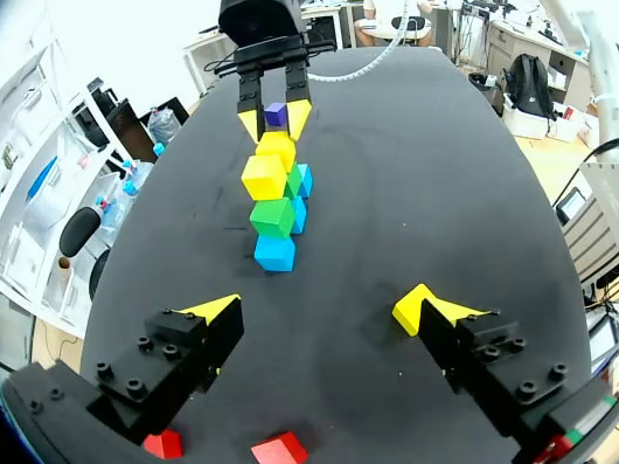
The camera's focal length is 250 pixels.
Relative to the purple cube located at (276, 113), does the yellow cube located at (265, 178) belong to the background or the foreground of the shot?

The foreground.

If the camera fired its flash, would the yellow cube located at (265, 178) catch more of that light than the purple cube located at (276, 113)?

Yes.

